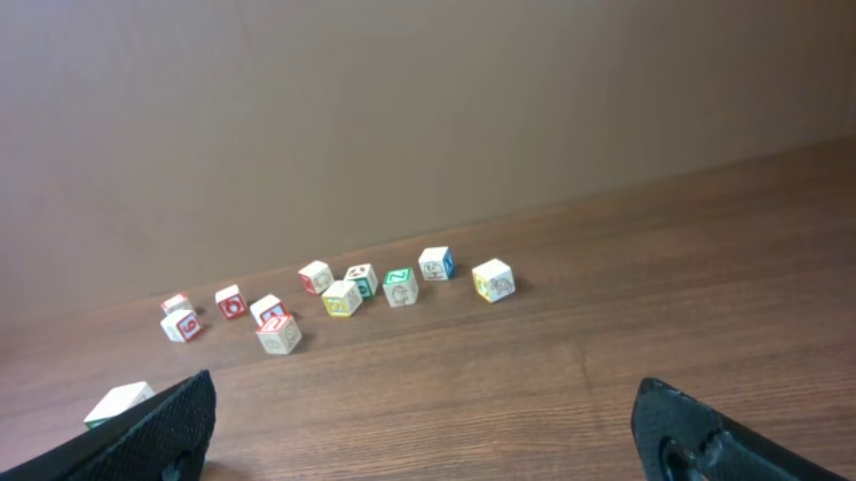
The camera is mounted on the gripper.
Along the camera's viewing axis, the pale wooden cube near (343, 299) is 19.1 inches out.
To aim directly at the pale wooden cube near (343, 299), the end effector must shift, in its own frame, down.
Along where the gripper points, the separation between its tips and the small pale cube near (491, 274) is 12.4 inches.
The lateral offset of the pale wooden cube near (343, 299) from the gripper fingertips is 3.6 inches left.
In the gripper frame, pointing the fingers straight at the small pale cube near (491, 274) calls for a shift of 2.6 inches right and 5.6 inches down.
